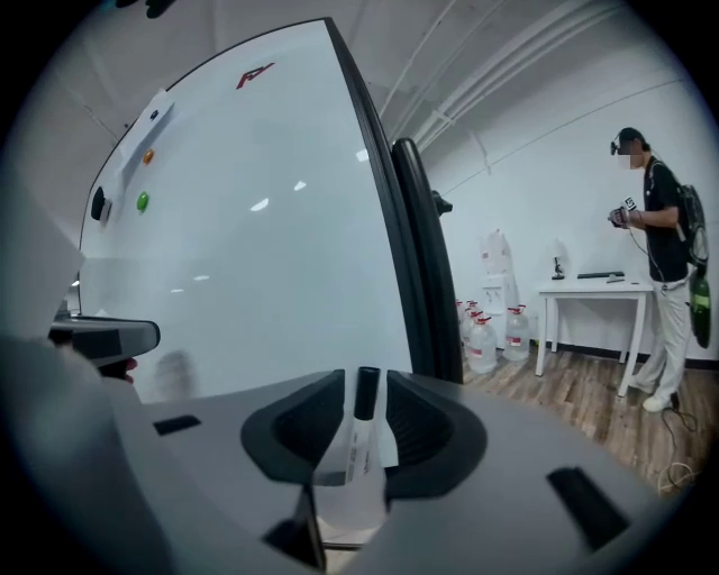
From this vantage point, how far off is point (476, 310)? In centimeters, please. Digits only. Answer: 200.5
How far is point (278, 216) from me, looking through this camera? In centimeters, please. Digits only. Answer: 12.7
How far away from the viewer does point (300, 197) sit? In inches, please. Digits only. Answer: 5.1
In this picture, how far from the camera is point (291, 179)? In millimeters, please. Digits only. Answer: 129
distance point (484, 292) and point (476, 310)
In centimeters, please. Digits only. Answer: 29.2
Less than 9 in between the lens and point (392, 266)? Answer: Yes.
